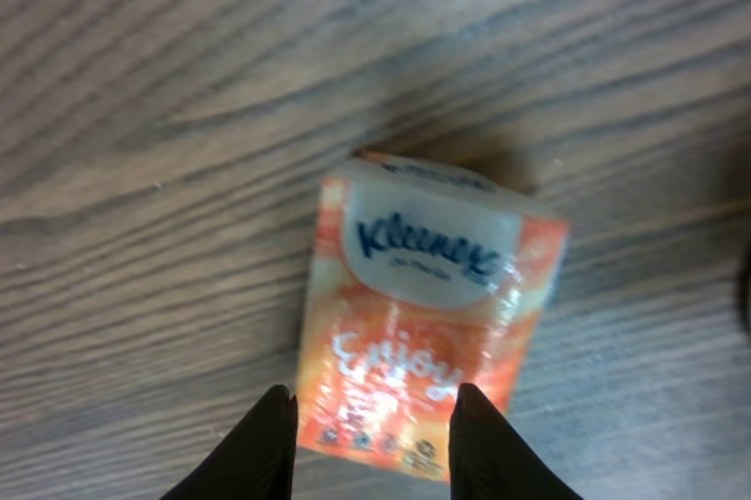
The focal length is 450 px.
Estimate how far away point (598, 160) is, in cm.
10.9
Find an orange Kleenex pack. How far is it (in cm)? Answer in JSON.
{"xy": [438, 250], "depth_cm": 8.9}
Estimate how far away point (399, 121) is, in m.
0.11
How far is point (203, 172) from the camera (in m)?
0.12
